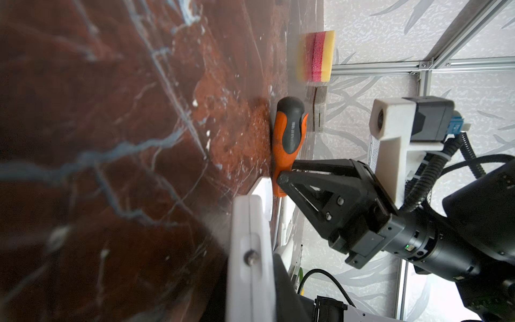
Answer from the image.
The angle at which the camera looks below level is 21 deg.
